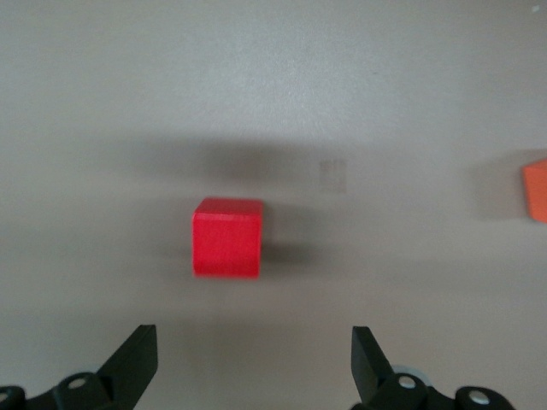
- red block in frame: Yes
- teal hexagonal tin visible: No
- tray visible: No
